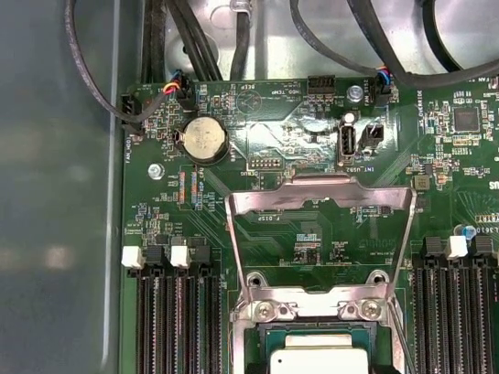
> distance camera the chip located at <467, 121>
approximately 16.9 cm
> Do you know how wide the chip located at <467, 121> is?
approximately 1.1 cm
